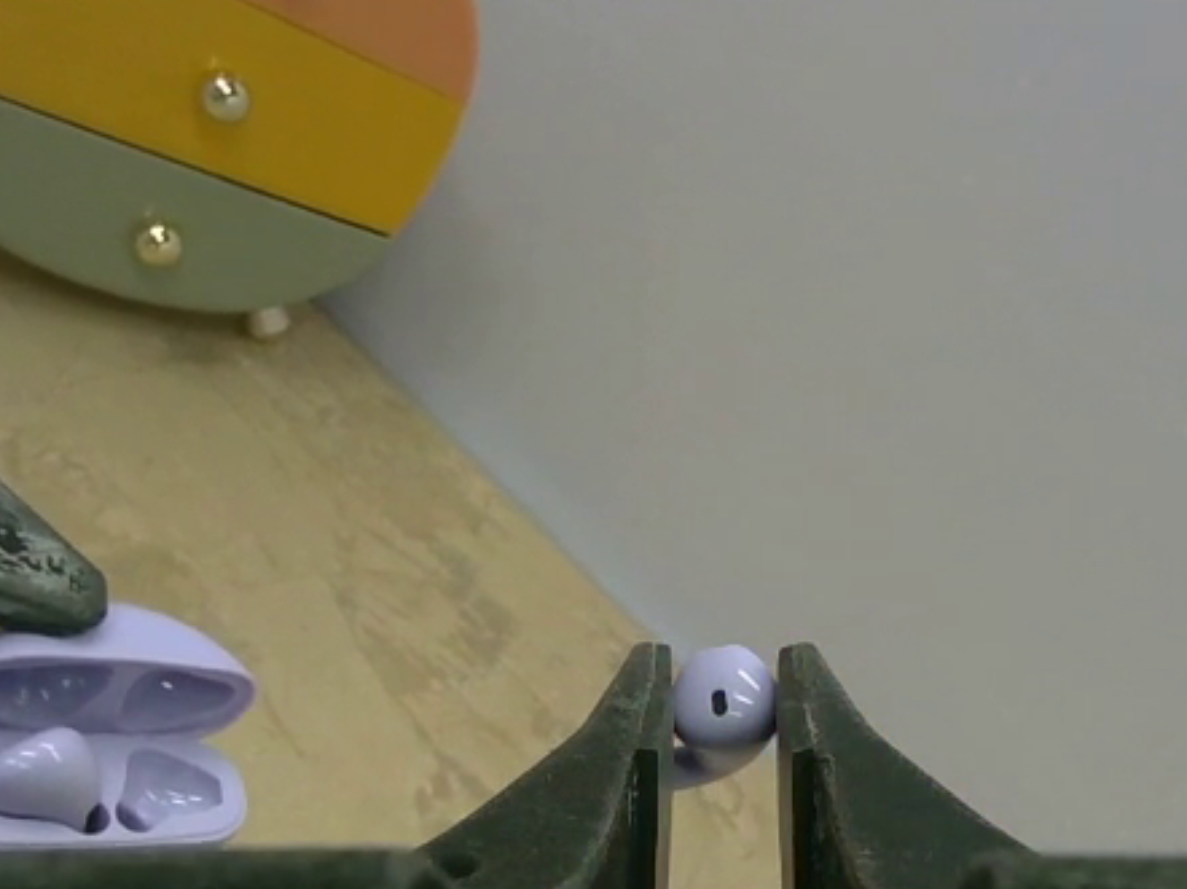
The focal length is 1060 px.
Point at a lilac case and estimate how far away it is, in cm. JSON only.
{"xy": [146, 686], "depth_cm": 17.2}
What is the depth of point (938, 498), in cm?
57.0
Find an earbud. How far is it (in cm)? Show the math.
Pixel: (46, 780)
Edge pixels: (33, 816), (50, 729)
Size in the image = sqrt((50 - 33)^2 + (816 - 729)^2) = 89 px
True size ≈ 1.3 cm
Distance = focal length * true size / size in the image = 1060 * 1.3 / 89 = 15.5 cm
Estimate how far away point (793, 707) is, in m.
0.115
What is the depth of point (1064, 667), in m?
0.567
